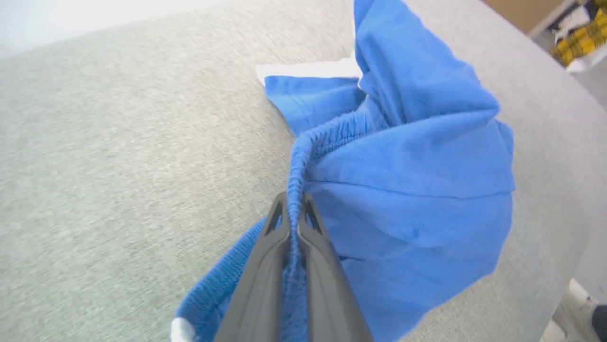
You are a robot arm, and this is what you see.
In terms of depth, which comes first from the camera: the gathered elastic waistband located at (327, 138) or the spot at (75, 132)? the gathered elastic waistband located at (327, 138)
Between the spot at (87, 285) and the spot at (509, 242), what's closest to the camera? the spot at (87, 285)
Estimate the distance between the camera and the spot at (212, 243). roughly 14.4 centimeters
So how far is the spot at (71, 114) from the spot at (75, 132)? roughly 2.0 centimeters
